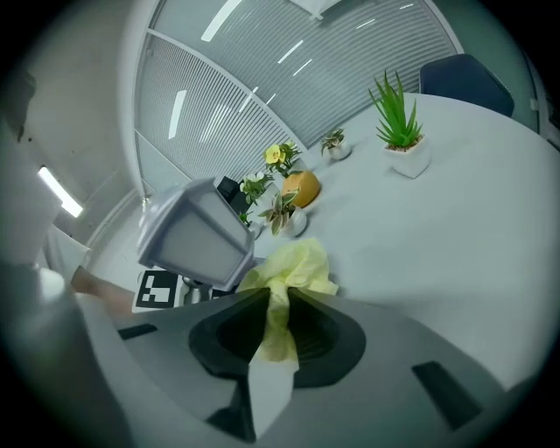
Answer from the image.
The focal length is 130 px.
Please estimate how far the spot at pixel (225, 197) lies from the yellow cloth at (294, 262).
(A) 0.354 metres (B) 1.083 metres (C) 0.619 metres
(B) 1.083 metres
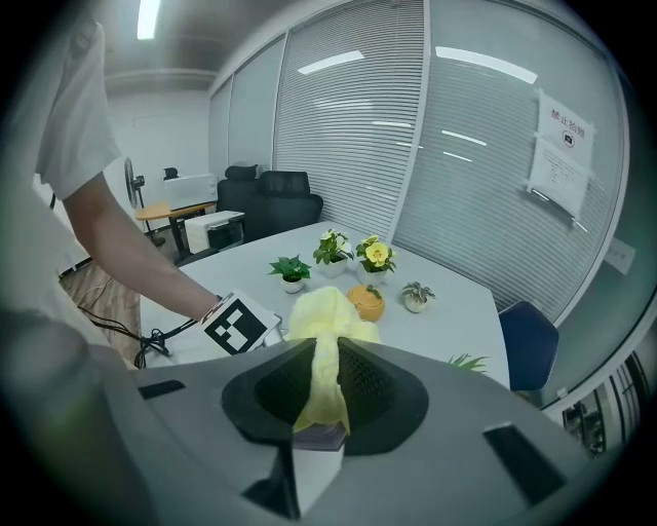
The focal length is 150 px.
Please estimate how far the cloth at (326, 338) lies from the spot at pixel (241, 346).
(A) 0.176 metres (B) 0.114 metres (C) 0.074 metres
(B) 0.114 metres
